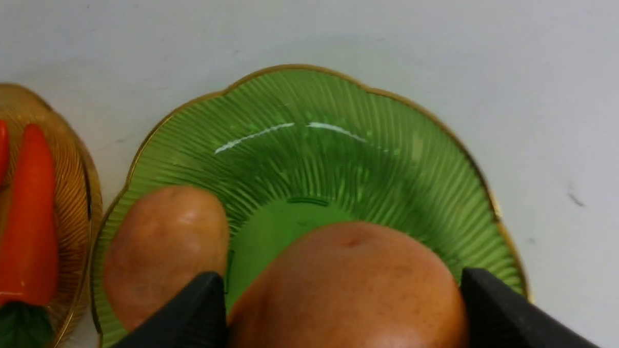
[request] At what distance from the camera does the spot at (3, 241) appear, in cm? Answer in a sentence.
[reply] The depth at the spot at (3, 241) is 32.7 centimeters.
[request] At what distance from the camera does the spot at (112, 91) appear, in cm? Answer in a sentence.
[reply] The depth at the spot at (112, 91) is 37.8 centimeters.
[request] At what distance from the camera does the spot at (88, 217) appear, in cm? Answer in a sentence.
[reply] The depth at the spot at (88, 217) is 30.6 centimeters.
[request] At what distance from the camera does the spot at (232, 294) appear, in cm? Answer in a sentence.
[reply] The depth at the spot at (232, 294) is 29.5 centimeters.
